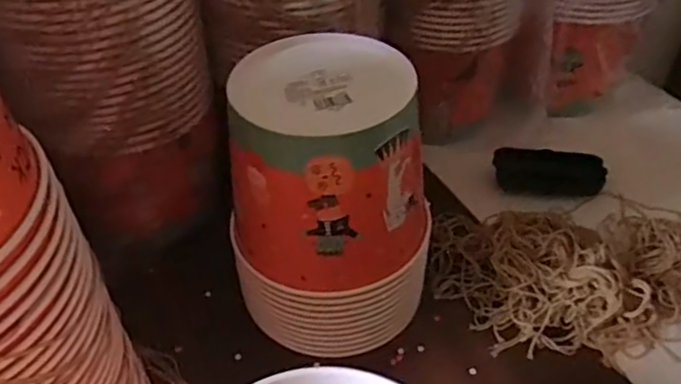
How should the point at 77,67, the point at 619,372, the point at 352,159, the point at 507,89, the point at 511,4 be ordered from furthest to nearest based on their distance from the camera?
the point at 507,89 → the point at 511,4 → the point at 619,372 → the point at 77,67 → the point at 352,159

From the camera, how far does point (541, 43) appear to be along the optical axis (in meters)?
0.62

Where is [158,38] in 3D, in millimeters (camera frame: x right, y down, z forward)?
(-138, -116, 465)

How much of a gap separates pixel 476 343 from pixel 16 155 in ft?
1.24

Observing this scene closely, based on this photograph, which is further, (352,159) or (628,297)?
(628,297)

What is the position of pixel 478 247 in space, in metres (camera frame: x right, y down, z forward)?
(0.127, 0.051, 0.565)

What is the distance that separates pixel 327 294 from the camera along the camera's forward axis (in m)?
0.46

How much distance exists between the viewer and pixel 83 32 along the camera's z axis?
0.43 meters

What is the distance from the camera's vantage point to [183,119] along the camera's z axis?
511 millimetres

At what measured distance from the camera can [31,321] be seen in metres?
0.32

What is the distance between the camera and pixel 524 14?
61.6 cm

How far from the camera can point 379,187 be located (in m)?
0.41

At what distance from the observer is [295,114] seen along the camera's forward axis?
407 millimetres

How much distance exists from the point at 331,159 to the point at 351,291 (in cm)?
11.7

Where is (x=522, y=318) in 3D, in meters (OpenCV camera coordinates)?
(0.154, 0.107, 0.520)

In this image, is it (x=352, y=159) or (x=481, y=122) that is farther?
(x=481, y=122)

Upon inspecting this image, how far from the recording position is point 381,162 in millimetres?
402

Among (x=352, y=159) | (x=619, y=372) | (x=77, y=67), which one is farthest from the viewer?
(x=619, y=372)

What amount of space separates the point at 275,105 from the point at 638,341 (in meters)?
0.36

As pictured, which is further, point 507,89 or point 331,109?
point 507,89

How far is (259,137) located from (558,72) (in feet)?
1.38

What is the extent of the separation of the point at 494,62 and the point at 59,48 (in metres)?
0.42

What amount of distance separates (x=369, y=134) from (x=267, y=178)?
7.5cm
